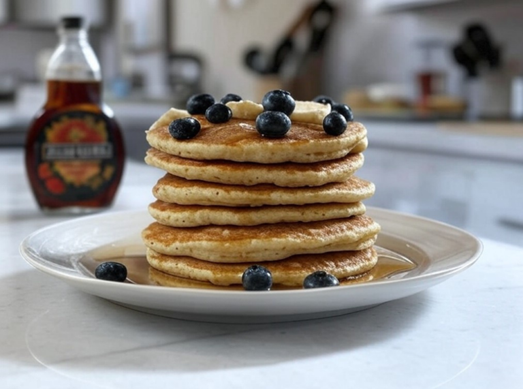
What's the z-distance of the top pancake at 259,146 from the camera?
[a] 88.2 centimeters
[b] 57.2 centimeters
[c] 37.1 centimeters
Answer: b
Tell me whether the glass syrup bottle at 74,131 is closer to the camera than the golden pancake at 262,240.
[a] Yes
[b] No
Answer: b
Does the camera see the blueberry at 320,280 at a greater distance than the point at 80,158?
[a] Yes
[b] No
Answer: b
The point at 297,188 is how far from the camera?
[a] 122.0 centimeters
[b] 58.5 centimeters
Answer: b
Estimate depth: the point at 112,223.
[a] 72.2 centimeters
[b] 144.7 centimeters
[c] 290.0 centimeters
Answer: a
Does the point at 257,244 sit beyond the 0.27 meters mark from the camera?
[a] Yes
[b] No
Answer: a
